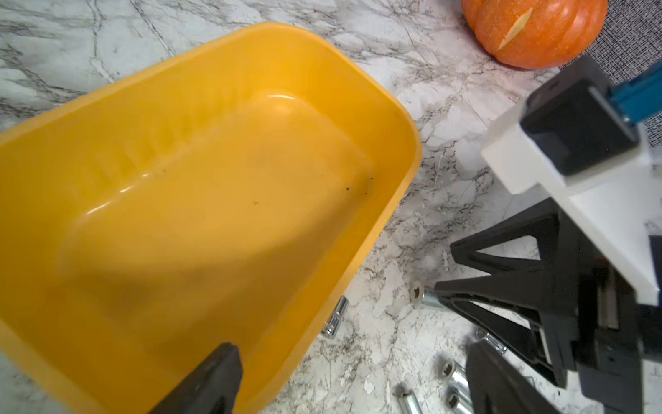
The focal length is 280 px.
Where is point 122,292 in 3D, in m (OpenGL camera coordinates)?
(-0.116, -0.044, -0.167)

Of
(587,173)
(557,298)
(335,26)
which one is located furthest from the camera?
(335,26)

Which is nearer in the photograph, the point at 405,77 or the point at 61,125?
the point at 61,125

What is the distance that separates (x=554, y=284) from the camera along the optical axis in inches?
5.00

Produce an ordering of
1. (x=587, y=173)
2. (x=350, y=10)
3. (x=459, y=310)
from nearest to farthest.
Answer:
(x=587, y=173)
(x=459, y=310)
(x=350, y=10)

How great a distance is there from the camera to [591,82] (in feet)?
0.283

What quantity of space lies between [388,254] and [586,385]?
0.435 ft

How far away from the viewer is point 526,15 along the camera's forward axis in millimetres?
355

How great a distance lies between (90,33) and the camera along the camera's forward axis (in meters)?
0.228

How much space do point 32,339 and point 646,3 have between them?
2.633 ft

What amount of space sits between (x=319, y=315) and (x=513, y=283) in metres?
0.104

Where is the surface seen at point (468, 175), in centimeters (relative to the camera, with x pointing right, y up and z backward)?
(15.3, 3.3, -30.0)

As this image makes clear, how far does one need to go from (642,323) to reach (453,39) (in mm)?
416

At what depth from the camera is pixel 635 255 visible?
4.07 inches

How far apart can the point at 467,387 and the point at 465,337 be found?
168mm

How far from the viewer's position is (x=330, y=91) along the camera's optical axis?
246 millimetres

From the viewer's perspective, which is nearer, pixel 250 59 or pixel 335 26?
pixel 250 59

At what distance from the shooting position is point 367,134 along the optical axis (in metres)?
0.244

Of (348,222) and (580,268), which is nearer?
(580,268)

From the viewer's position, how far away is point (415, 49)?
0.365 m

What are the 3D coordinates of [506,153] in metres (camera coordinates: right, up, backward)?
(0.072, 0.021, -0.110)

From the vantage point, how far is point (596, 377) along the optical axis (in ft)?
0.390

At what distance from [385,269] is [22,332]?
0.193 meters
